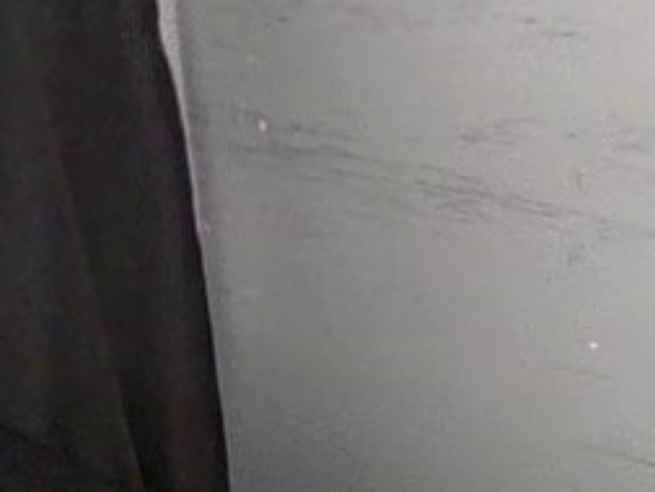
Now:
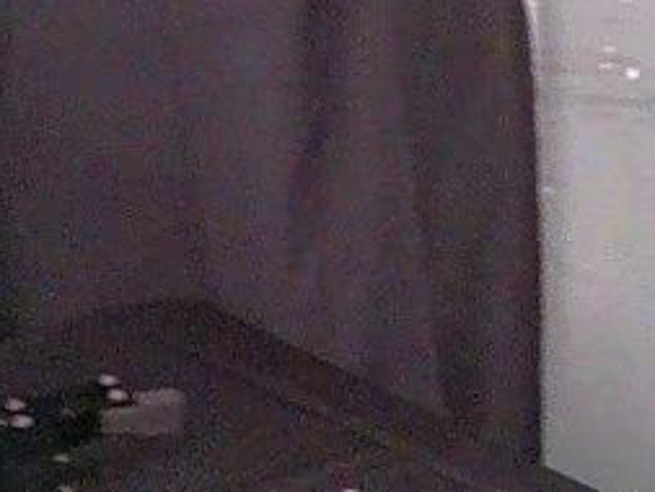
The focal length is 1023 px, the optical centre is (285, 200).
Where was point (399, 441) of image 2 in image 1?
out of view
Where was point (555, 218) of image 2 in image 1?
[215, 250]
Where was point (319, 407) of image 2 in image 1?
out of view
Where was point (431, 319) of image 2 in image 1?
[110, 351]
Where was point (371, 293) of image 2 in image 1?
[51, 333]
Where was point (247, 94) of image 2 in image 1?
out of view
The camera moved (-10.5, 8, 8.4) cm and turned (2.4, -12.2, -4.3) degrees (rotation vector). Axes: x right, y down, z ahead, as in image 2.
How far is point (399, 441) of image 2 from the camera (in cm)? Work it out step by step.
In image 1: out of view, so can't triangulate
Estimated depth: about 63.0 cm
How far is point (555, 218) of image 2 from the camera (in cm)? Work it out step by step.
In image 1: (215, 250)
Lens distortion: small
Without the rotation = (215, 250) rotated by (-2.4, 12.2, 4.3) degrees = (429, 297)
Shift in x = 429 - 555 = -126 px
Pixels from centre = 429 - 285 = 144 px
Depth = (focal length * move right - pixels from centre * move ahead) / shift = (1023 * (-10.5) - 144 * 8.4) / (-126) = (-10741.5 - 1209.6) / (-126) = -11951.1 / (-126) = 94.9 cm
